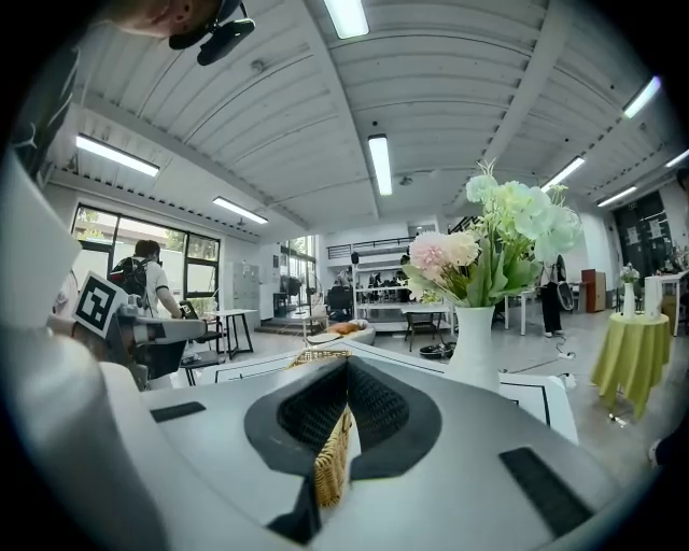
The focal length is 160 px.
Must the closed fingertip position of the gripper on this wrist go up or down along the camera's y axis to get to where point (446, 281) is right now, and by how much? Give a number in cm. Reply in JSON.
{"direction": "up", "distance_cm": 4.7}

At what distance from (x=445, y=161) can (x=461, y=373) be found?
3.06 metres

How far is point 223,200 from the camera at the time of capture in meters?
2.09

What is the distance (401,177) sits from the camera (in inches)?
99.49

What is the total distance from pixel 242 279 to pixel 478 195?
4624 millimetres

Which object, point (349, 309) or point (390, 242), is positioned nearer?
point (349, 309)

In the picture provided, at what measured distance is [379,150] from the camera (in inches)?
60.14

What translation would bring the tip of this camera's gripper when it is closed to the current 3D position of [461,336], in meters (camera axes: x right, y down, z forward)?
(0.176, 0.035, 0.098)

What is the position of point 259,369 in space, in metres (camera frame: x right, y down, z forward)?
(-0.284, 0.301, 0.448)

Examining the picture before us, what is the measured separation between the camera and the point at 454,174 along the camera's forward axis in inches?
91.56

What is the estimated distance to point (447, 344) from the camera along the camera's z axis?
205.6 centimetres

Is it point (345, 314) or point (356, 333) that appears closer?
point (356, 333)

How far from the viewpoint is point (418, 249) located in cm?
21.1

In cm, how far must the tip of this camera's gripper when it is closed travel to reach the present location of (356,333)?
268.1

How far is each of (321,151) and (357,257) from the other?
82.62 inches

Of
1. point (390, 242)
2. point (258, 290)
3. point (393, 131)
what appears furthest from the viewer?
point (390, 242)

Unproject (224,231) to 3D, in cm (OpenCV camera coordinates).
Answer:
(-321.2, -117.7, 357.5)

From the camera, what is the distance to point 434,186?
2.75 metres

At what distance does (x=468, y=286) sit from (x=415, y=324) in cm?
260.2

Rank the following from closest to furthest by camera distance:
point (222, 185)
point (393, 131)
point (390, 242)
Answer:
1. point (393, 131)
2. point (222, 185)
3. point (390, 242)

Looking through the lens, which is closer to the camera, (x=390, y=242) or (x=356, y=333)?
(x=356, y=333)

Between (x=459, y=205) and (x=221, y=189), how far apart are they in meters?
4.85

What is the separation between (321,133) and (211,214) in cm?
318.3

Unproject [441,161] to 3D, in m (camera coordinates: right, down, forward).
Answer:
(1.508, -1.842, 2.065)

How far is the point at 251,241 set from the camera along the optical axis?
440.1 centimetres

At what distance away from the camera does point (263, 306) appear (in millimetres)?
4412

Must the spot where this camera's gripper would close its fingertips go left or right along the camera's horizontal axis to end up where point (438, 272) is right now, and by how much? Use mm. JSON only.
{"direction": "right", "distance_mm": 127}
